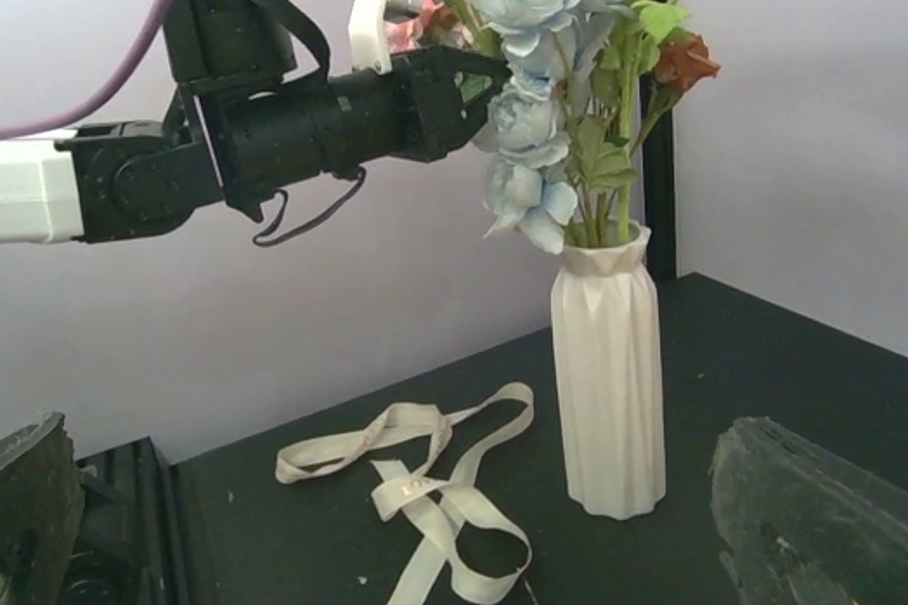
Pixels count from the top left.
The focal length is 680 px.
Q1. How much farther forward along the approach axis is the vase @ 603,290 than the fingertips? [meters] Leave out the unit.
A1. 0.353

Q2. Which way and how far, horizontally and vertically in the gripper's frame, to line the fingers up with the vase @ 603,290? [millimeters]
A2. right: 157, down: 188

